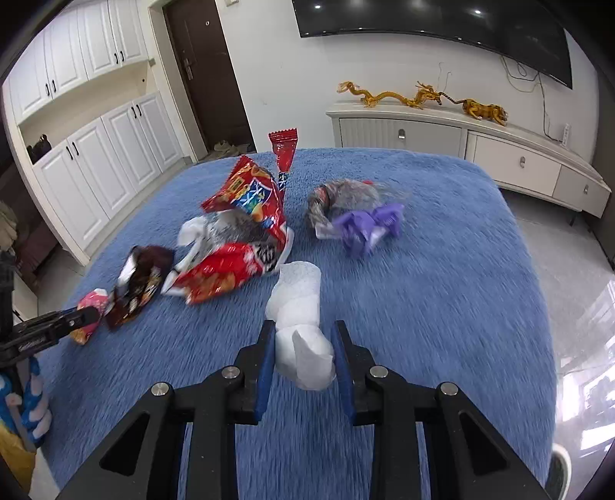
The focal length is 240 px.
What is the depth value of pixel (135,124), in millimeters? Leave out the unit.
1400
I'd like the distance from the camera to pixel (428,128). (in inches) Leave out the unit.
30.6
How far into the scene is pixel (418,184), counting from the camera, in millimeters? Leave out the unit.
239
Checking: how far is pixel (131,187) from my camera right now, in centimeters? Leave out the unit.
158.1
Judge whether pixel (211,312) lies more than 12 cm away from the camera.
yes
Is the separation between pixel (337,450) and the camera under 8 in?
yes
